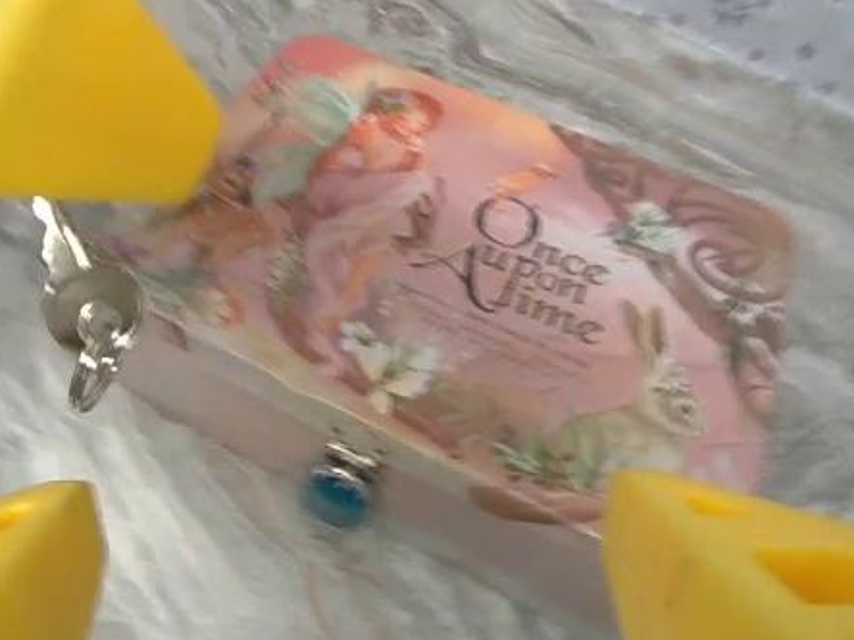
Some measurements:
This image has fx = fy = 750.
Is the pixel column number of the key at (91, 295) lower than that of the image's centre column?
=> Yes
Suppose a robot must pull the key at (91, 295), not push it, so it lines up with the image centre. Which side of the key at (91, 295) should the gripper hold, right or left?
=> Right
